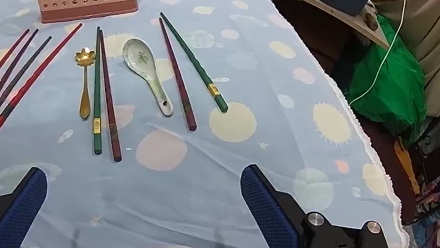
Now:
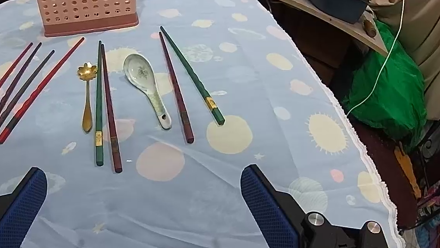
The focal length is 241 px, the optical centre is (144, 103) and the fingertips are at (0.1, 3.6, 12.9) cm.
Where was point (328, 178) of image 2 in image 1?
[333, 169]
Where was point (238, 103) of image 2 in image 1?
[240, 89]
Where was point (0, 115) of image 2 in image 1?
out of view
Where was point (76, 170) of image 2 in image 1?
[72, 159]
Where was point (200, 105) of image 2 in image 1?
[202, 91]
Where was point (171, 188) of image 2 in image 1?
[172, 177]
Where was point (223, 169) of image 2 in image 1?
[226, 158]
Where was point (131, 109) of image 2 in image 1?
[130, 95]
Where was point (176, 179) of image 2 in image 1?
[177, 168]
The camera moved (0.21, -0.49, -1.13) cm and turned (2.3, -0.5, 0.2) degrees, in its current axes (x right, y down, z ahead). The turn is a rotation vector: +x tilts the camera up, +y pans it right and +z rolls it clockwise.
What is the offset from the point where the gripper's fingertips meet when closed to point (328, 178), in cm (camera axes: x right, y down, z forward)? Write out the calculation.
Match in image 1: (333, 169)
Lens distortion: too large to triangulate
Depth by eye ≈ 19.1 cm
Right of the camera ≈ 19.5 cm
Down from the camera ≈ 8.0 cm
Offset = (right, down, depth) - fingertips = (19.5, 8.0, 19.1) - (0.1, 3.6, 12.9) = (19.4, 4.4, 6.2) cm
If I closed now, would that point be between the fingertips? no
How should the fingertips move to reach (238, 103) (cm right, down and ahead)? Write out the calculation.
Match in image 1: (240, 89)
Lens distortion: small
Corrected for the turn = (240, 89) rotated by (-2.3, 0.5, -0.2) degrees = (242, 98)
Disparity in y = 98 - 103 = -5 px, too small to triangulate
Depth by eye ≈ 28.3 cm
Right of the camera ≈ 11.6 cm
Down from the camera ≈ 0.0 cm
Offset = (right, down, depth) - fingertips = (11.6, 0.0, 28.3) - (0.1, 3.6, 12.9) = (11.5, -3.6, 15.4) cm
If I closed now, would that point be between the fingertips? no
